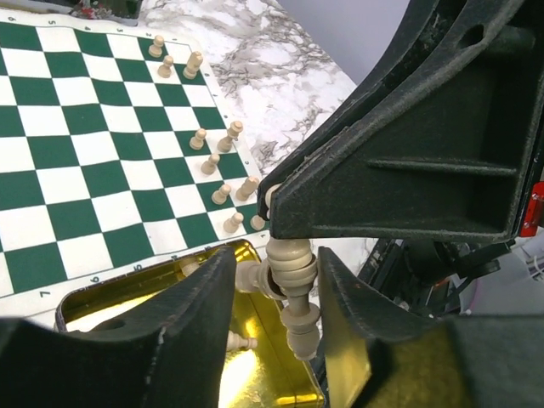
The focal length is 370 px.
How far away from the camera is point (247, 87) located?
559 millimetres

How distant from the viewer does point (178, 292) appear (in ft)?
0.317

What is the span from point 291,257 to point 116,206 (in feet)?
0.958

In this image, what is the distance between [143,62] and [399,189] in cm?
44.9

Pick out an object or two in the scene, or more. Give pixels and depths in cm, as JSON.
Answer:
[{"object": "board", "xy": [40, 144], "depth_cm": 36.3}]

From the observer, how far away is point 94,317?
12.30 inches

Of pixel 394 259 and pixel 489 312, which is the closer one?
pixel 394 259

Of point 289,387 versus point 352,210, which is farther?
point 289,387

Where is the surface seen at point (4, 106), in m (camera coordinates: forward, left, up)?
(0.364, 0.255, 0.093)

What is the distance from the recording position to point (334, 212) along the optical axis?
0.116 metres

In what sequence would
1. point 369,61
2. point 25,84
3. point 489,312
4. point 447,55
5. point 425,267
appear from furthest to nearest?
point 369,61
point 489,312
point 425,267
point 25,84
point 447,55

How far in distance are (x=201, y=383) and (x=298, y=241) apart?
2.15 inches

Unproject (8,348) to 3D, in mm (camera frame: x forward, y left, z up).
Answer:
(34, 24, -13)

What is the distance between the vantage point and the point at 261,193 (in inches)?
5.05

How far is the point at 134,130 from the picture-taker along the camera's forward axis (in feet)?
1.384

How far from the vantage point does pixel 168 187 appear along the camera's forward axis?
40.9 cm

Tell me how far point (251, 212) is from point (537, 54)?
0.362 m

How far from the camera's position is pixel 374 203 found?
11.9cm
